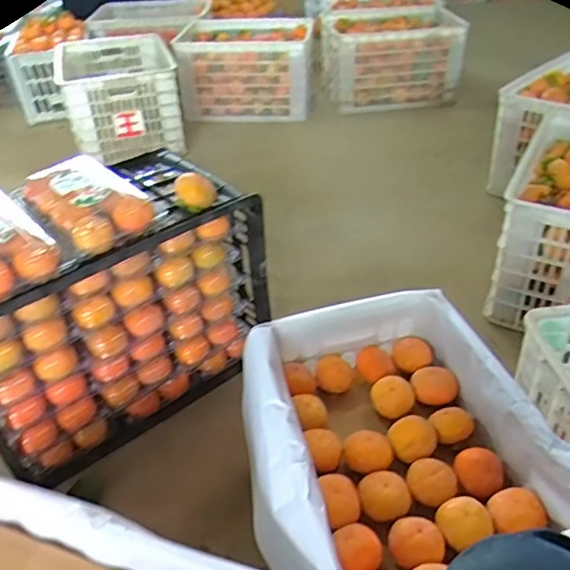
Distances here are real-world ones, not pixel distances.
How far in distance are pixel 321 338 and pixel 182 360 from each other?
0.259 meters

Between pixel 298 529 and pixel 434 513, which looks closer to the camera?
pixel 298 529

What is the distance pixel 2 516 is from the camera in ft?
1.993

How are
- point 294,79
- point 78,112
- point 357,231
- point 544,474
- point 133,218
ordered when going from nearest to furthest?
point 544,474, point 133,218, point 357,231, point 78,112, point 294,79

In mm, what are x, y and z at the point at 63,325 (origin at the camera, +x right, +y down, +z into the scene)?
(-307, 57, 791)

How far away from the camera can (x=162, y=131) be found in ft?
5.384

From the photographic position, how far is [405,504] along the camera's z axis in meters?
0.652

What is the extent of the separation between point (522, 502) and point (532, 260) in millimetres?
490

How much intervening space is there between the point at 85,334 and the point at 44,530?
0.938 ft

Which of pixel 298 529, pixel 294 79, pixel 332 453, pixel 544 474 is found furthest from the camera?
pixel 294 79

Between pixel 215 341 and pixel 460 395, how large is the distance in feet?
1.364

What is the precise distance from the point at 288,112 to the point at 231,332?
108.5 centimetres

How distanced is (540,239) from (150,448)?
72.4 centimetres

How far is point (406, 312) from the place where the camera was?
0.821m

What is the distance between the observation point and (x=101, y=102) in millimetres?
1579

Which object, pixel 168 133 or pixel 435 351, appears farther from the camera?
pixel 168 133

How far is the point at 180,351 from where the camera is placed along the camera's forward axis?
3.084ft

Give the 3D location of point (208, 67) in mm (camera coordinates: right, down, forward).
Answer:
(-241, -682, 1789)

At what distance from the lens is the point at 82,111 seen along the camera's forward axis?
1575 mm

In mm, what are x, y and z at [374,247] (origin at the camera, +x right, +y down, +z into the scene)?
(214, -90, 1357)

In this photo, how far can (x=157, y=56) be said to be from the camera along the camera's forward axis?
1.832 metres

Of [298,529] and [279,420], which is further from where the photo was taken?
[279,420]

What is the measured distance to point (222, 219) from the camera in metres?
0.864
